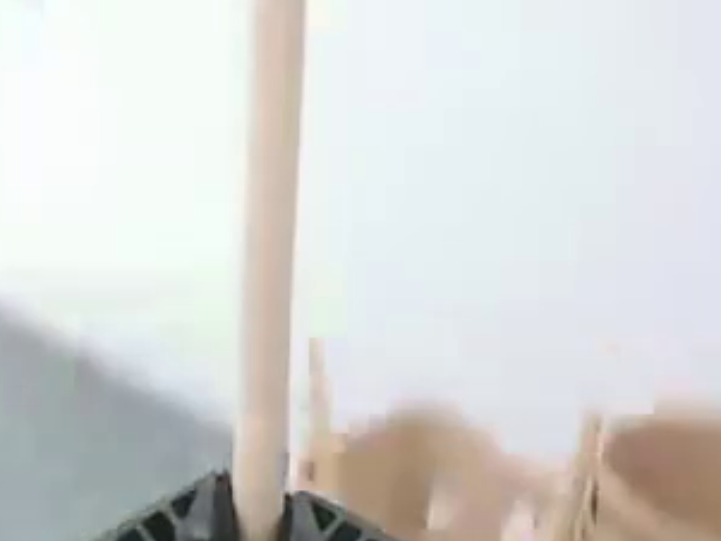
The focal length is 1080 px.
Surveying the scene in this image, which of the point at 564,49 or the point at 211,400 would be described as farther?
the point at 211,400

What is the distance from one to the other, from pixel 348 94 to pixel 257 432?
0.460 meters

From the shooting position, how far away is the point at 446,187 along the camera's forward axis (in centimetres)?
55.0

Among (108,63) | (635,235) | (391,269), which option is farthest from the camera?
(108,63)

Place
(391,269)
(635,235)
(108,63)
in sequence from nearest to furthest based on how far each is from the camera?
(635,235)
(391,269)
(108,63)

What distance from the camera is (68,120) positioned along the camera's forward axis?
0.703 meters

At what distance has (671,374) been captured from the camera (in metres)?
0.499

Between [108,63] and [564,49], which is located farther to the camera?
[108,63]

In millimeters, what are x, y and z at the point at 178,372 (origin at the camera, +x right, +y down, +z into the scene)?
(-113, 63, 664)

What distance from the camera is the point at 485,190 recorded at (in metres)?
0.538

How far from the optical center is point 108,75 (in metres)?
0.674

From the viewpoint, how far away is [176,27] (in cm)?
63.4

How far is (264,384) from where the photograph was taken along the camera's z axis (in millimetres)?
128

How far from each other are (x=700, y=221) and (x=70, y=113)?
410 mm

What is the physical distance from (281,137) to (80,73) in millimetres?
597

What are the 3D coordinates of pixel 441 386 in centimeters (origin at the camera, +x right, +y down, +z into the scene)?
(4.3, 6.1, 56.9)

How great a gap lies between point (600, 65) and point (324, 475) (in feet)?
0.980

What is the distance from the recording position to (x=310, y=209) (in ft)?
1.965

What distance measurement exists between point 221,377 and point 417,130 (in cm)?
20.8

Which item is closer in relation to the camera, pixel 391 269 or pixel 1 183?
pixel 391 269

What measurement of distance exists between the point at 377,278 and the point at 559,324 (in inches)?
4.16

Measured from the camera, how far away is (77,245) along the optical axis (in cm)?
71.9

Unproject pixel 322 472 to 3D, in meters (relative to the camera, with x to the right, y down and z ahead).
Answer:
(-0.009, 0.050, 0.264)
